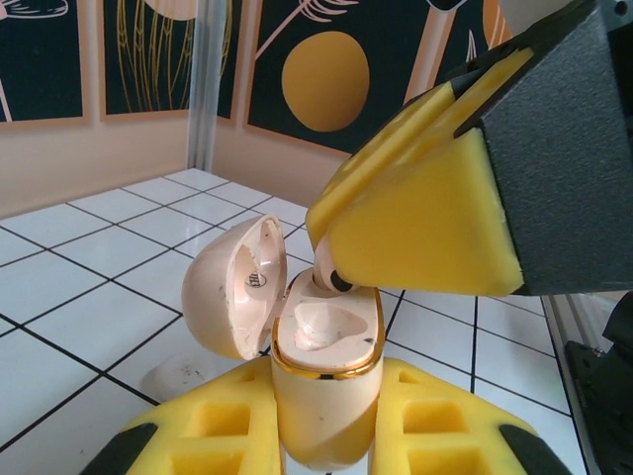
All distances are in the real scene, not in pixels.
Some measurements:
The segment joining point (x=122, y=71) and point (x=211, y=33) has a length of 21.5 centimetres.
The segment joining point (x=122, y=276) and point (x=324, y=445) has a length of 43.8 centimetres.
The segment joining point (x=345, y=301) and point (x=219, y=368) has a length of 29.4 centimetres.
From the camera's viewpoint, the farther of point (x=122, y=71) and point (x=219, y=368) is point (x=122, y=71).
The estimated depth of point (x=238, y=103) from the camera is 81.9 centimetres.
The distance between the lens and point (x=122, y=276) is 44.8 centimetres.
